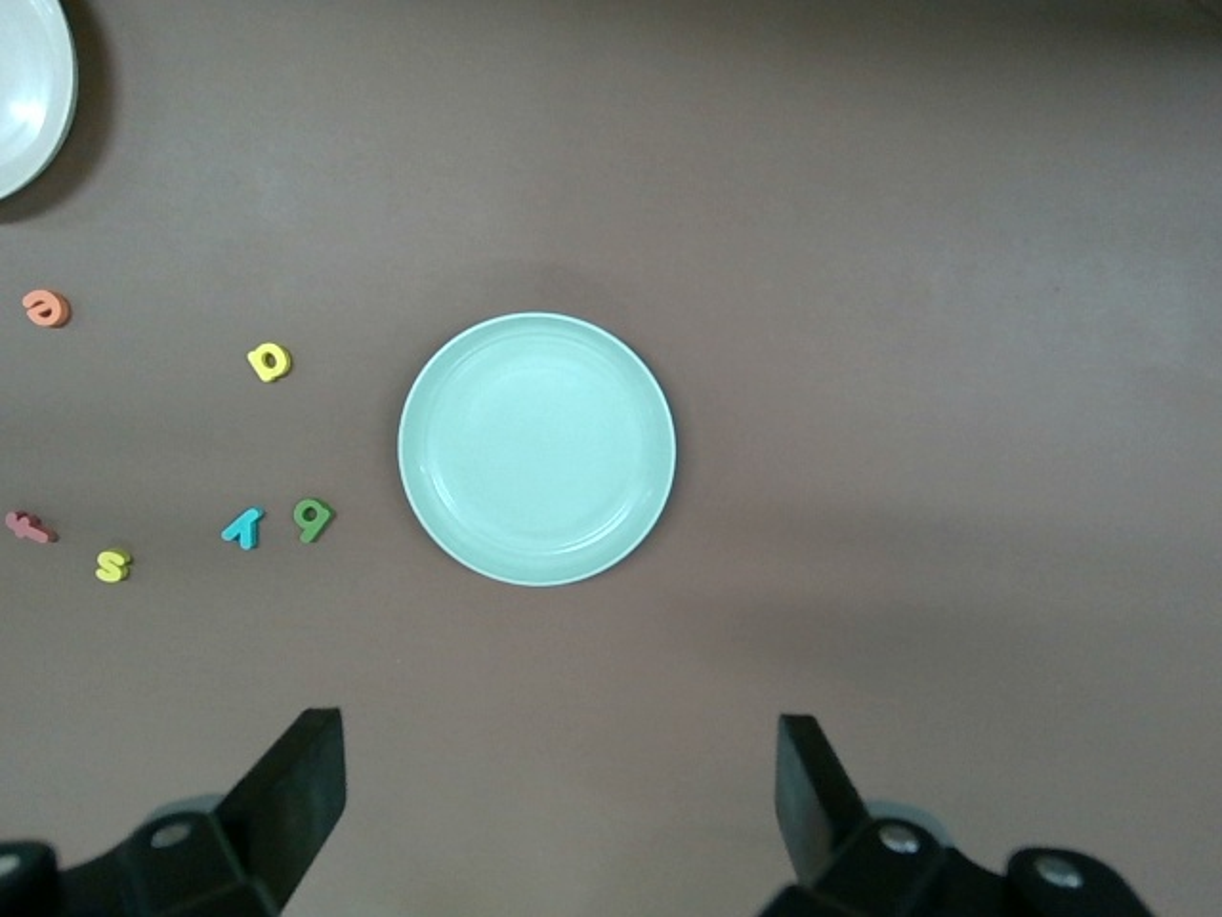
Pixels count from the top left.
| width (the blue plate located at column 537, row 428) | 19.8 centimetres |
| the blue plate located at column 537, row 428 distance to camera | 54.9 centimetres |
